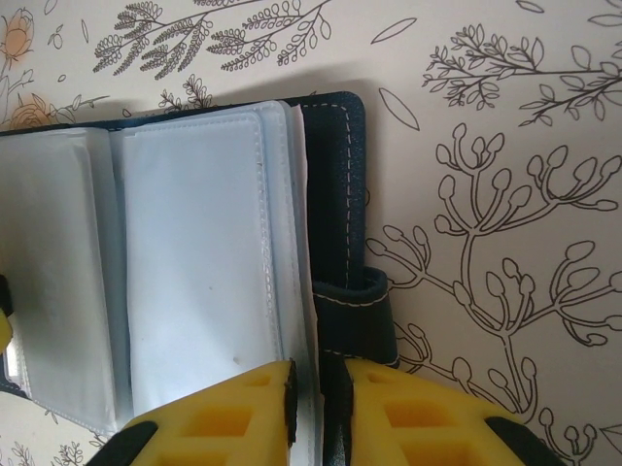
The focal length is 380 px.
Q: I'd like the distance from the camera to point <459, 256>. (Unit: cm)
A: ~8.6 cm
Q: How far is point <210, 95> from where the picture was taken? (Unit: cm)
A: ~11.1 cm
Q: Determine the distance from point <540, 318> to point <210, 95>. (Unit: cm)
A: ~10.3 cm
